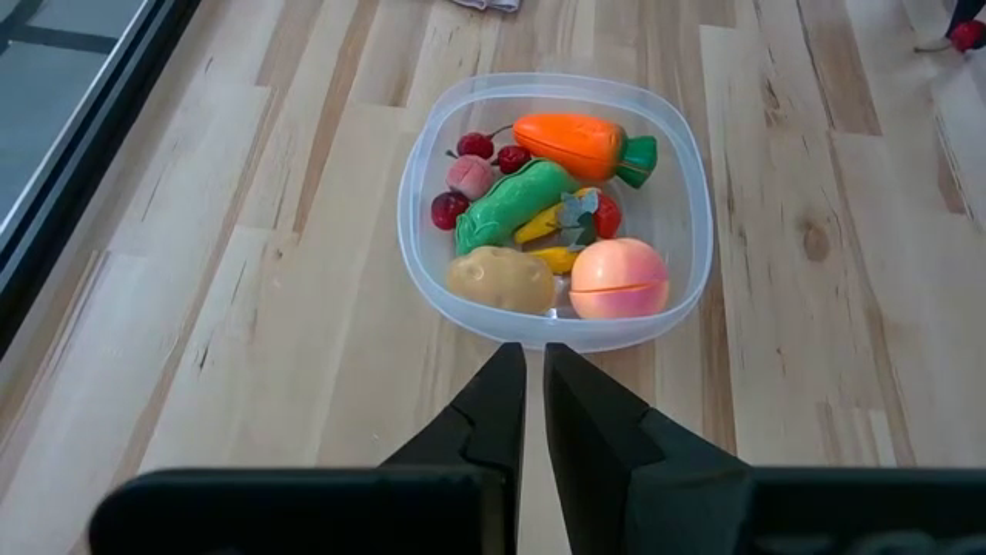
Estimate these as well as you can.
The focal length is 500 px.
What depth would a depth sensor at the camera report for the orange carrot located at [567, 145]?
0.306 meters.
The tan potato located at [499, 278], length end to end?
0.061 meters.
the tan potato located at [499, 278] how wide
0.032 meters.
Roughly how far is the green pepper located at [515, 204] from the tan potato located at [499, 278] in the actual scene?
0.049 meters.
